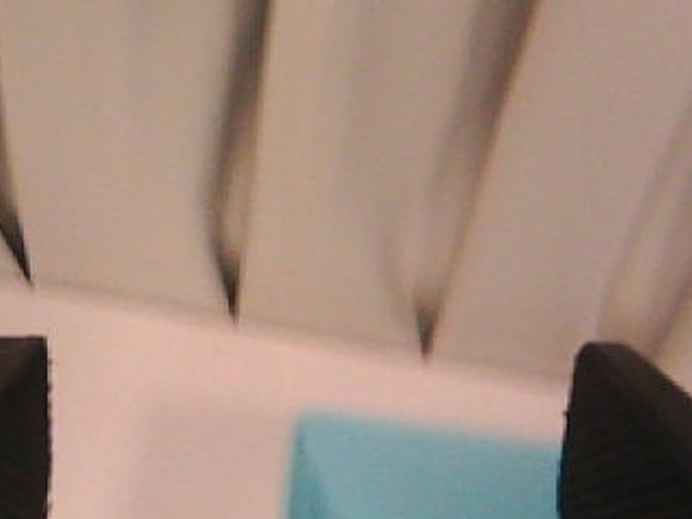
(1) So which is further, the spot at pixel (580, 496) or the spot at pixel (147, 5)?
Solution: The spot at pixel (147, 5)
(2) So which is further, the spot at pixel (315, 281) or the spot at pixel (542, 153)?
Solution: The spot at pixel (315, 281)
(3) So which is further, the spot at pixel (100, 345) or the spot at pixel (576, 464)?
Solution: The spot at pixel (100, 345)
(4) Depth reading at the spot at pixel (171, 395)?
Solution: About 60.8 centimeters
